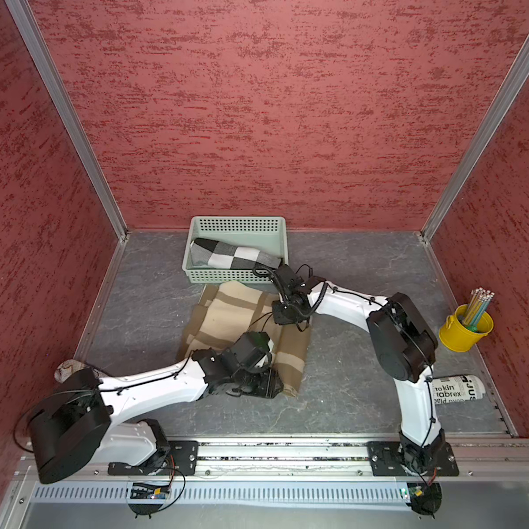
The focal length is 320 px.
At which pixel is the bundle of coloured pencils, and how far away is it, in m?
(481, 297), 0.841 m
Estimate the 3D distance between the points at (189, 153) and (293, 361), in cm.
70.3
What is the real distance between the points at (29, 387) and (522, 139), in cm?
139.1
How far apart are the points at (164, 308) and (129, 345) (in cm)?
14.5
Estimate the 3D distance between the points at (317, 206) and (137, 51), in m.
0.718
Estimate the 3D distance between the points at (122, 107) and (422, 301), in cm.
108.7
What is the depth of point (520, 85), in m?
0.827
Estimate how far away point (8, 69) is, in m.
0.707
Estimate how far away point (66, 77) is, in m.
0.841
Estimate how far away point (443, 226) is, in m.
1.179
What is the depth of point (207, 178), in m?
1.075
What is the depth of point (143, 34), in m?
0.758
